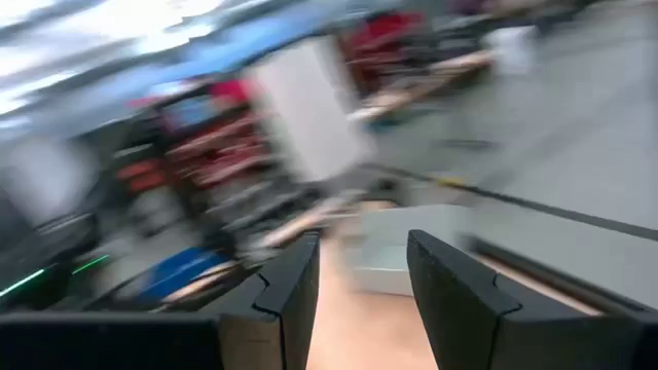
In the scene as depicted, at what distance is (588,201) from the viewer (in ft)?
5.904

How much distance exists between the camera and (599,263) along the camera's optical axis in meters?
1.422

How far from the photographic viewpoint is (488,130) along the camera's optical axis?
10.963 ft

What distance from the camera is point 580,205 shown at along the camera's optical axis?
1.802 m

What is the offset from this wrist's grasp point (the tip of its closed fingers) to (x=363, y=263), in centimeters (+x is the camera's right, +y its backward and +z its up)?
(5.0, -50.0, -12.1)

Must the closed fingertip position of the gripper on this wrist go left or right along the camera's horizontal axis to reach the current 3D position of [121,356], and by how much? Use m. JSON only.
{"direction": "left", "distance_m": 0.033}

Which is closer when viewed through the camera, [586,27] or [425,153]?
[425,153]

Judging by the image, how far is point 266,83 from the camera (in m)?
0.593

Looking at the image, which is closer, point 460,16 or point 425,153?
point 425,153

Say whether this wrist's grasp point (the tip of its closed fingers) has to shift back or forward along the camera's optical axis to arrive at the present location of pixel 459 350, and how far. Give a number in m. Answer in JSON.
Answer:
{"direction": "back", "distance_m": 0.037}

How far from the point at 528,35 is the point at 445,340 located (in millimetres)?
5180

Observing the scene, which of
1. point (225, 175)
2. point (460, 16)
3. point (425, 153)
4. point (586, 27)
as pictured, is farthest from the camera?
point (586, 27)

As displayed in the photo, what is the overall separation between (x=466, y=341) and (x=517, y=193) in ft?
7.904

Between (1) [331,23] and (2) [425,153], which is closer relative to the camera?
(2) [425,153]

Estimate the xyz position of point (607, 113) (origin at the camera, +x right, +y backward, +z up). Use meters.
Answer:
(2.179, -2.595, 0.580)

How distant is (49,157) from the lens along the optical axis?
3.728 meters

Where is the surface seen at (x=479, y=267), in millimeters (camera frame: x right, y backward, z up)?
(34, -76, -19)

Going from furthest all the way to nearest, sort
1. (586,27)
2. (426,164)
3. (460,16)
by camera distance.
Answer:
(586,27)
(460,16)
(426,164)

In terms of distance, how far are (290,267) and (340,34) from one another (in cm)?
403.7

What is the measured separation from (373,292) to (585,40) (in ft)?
18.662

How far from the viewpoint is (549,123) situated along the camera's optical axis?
9.417 ft

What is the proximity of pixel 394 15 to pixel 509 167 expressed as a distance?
2.217 m

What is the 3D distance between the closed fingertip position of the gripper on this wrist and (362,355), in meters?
0.401

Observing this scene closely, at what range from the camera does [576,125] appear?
2645 mm

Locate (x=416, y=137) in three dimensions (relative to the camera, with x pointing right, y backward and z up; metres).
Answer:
(1.069, -4.121, 0.619)

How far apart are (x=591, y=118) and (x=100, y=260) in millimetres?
3314

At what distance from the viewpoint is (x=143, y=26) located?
3.926 metres
